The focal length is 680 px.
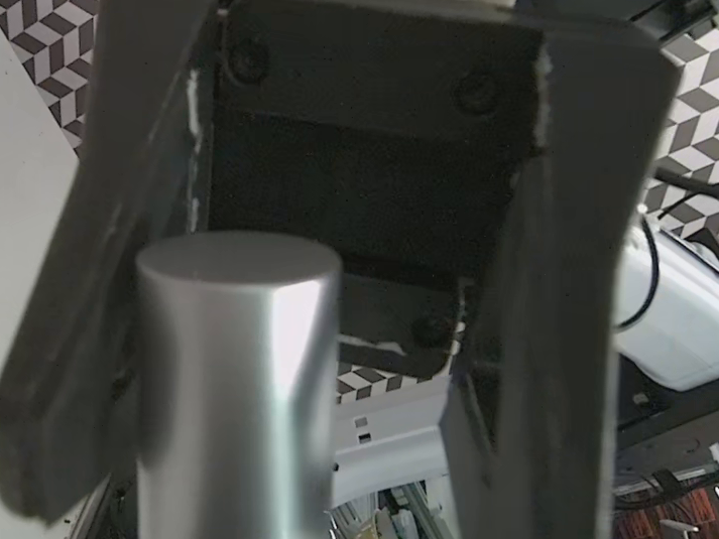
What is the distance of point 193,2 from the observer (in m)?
0.11

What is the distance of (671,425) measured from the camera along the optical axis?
45.3 cm

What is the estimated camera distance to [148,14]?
10.3 cm

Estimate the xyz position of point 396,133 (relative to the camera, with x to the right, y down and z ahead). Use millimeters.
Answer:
(6, -23, 123)

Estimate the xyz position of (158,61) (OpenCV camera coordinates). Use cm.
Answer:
(-3.0, -3.0, 9.8)

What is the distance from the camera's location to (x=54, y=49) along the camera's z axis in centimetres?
63.8

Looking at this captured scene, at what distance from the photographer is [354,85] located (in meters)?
0.12

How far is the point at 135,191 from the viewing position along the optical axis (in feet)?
0.28

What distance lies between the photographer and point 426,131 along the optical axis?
122 mm

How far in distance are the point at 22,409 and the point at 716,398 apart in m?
0.44

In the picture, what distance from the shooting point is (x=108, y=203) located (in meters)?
0.08

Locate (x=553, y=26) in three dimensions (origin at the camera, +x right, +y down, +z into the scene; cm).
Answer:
(2.8, -3.5, 11.1)

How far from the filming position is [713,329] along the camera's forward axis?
414 millimetres
